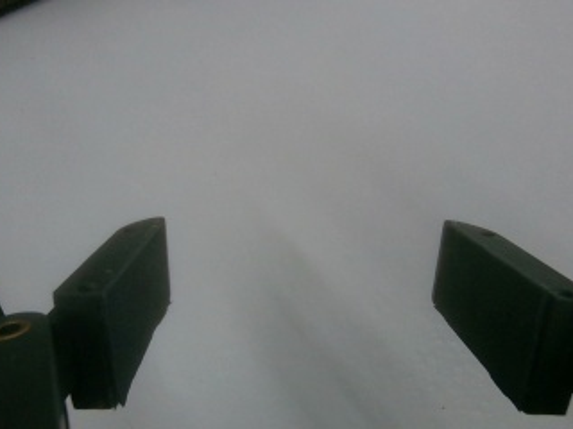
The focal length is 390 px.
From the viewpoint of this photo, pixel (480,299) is 8.4 cm away.
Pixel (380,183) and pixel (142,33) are 19.6 cm apart.
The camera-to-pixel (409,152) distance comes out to 21.3 cm.
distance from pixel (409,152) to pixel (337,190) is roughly 4.6 cm
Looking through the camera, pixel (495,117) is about 22.5 cm away.
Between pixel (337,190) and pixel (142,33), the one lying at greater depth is pixel (142,33).
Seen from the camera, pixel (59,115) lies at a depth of 22.9 cm.
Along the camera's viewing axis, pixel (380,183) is 20.3 cm out.
